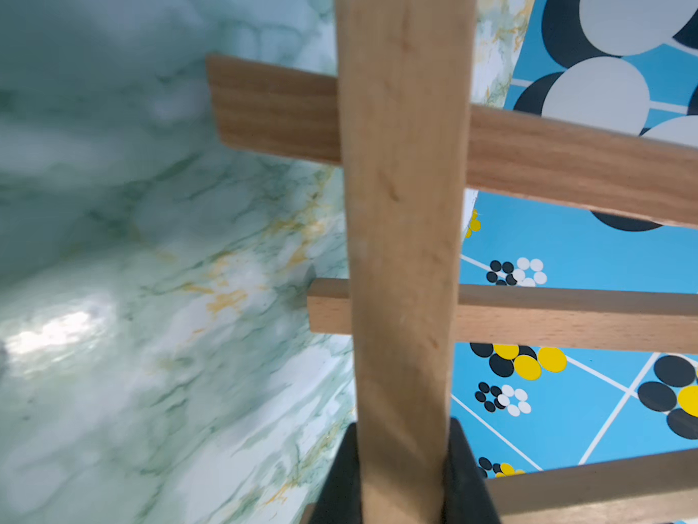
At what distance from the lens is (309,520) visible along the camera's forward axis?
0.221 ft

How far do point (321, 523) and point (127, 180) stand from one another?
0.258 feet

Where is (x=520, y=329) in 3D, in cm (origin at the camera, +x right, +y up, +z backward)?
(7.0, -2.5, -13.1)

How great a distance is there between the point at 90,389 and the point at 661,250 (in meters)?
0.361

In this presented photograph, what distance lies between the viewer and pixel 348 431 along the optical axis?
0.301ft

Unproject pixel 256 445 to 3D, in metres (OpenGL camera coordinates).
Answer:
(-0.042, -0.081, -0.171)

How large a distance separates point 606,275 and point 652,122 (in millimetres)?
123

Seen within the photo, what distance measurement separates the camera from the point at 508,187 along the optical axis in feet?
0.231

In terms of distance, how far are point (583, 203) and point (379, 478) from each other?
0.240 feet

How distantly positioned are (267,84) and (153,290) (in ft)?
0.202

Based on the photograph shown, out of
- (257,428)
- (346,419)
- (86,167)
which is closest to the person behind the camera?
(86,167)

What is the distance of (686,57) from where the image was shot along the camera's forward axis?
218 millimetres

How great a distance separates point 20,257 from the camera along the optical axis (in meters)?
0.075

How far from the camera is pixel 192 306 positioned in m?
0.110

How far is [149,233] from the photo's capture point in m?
0.091

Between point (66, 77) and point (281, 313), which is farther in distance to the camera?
point (281, 313)

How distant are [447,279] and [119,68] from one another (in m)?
0.076

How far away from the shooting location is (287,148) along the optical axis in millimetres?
74

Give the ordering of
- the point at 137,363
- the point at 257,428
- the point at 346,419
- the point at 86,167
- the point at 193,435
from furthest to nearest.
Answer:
1. the point at 346,419
2. the point at 257,428
3. the point at 193,435
4. the point at 137,363
5. the point at 86,167

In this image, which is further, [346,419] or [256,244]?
[346,419]

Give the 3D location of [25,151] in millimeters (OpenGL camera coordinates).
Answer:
(-58, 19, -69)

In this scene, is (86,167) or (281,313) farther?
(281,313)

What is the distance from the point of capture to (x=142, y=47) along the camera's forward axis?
2.91 inches
